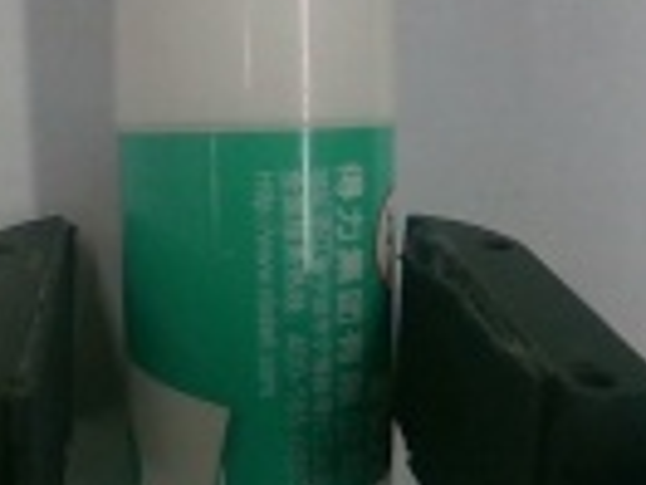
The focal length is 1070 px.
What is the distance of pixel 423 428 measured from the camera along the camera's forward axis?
3.47 inches

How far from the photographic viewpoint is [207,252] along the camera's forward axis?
7.8cm

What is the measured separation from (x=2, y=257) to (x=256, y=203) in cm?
2.2

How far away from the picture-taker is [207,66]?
77 millimetres

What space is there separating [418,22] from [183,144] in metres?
0.047

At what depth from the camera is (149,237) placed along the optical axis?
8.0 cm

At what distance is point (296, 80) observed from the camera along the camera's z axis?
3.06 inches

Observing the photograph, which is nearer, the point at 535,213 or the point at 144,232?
the point at 144,232

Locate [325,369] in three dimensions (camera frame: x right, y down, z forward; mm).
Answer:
(0, 9, 80)

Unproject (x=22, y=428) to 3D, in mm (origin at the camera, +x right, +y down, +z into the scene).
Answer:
(-19, 12, 65)

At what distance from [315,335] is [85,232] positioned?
3.3 cm

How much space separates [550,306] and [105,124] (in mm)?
49

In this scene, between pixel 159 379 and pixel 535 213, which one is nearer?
pixel 159 379

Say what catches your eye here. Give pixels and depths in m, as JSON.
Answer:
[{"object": "glue stick", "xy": [256, 266], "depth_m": 0.078}]

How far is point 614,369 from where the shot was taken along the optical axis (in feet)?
0.240

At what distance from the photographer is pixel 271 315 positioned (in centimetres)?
7.8

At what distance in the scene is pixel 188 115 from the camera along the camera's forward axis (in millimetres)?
78
